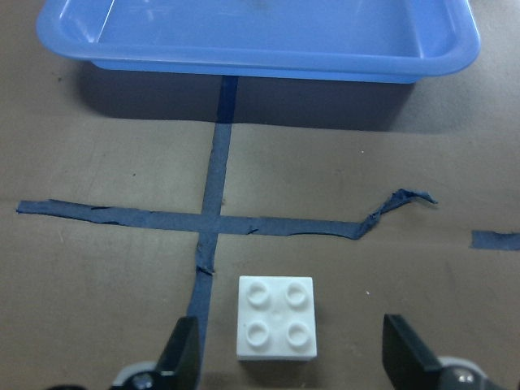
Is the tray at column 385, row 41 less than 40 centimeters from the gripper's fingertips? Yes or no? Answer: yes
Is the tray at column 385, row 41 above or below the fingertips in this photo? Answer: above
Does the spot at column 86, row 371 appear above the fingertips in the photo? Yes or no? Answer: no
